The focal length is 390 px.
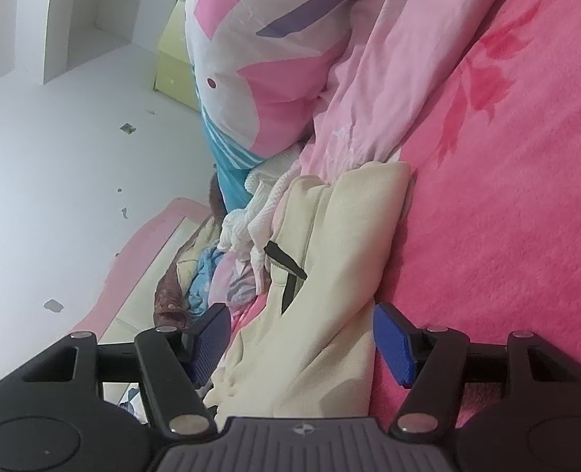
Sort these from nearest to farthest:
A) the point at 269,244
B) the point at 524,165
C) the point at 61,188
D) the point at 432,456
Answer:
the point at 432,456 → the point at 524,165 → the point at 269,244 → the point at 61,188

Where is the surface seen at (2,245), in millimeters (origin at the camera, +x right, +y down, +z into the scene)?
(-1347, 62, 1480)

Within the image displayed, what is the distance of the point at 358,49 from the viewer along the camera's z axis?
46.7 cm

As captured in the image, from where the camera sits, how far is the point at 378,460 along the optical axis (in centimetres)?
4.9

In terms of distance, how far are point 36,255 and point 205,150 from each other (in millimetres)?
1187

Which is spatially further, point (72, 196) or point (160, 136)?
point (160, 136)

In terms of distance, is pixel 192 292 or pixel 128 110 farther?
pixel 128 110

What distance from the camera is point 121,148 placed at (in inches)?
81.46

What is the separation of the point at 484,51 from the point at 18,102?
261.4cm

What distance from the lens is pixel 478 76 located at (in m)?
0.235

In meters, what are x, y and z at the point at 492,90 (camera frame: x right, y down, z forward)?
(0.122, -0.087, 0.204)

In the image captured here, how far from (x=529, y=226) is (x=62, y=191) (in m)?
2.082

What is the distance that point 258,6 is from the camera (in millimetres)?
466

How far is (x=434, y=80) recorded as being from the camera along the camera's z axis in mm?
296

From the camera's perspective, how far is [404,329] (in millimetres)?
109

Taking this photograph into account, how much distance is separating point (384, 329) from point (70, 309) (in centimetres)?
168.7

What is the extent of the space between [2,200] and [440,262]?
208.4 centimetres

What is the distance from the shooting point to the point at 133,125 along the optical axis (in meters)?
2.201

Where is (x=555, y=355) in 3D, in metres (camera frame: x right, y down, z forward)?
(0.064, 0.030, 0.076)

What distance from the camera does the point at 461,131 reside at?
0.229 m

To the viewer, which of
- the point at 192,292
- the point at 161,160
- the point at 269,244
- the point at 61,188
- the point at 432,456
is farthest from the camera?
the point at 161,160

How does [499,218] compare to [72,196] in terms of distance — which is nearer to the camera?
[499,218]

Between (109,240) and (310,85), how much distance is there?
57.40 inches
